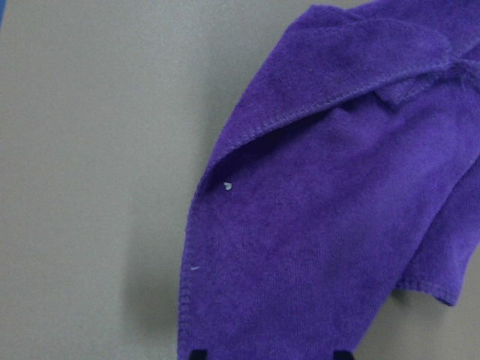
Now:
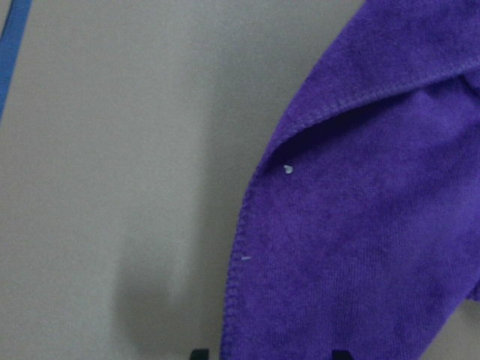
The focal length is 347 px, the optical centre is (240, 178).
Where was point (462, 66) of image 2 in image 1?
[370, 84]
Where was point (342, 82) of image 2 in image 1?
[265, 107]
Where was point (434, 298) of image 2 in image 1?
[366, 289]
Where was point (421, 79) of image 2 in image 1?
[336, 98]
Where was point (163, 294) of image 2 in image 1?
[123, 308]
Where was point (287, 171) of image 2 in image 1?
[227, 187]
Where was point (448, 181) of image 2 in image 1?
[367, 184]
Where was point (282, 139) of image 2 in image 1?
[215, 161]
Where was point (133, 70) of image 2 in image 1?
[84, 111]
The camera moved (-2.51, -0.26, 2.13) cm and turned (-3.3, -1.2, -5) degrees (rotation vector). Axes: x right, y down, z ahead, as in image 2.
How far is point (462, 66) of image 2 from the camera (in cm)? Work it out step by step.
Same point in image 1: (370, 84)
Lens distortion: small
Without the rotation = (370, 84) rotated by (3.3, 1.2, 5) degrees = (389, 74)
Disparity in x = 389 - 462 = -73 px
Pixels from centre = 389 - 240 = 149 px
Depth = (focal length * move right - pixels from centre * move ahead) / disparity = (347 * (-2.51) - 149 * 2.13) / (-73) = (-870.97 - 317.37) / (-73) = -1188.34 / (-73) = 16.3 cm
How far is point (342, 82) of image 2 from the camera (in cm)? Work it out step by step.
Same point in image 1: (265, 107)
Lens distortion: small
Without the rotation = (265, 107) rotated by (3.3, 1.2, 5) degrees = (280, 89)
Disparity in x = 280 - 342 = -62 px
Pixels from centre = 280 - 240 = 40 px
Depth = (focal length * move right - pixels from centre * move ahead) / disparity = (347 * (-2.51) - 40 * 2.13) / (-62) = (-870.97 - 85.2) / (-62) = -956.17 / (-62) = 15.4 cm
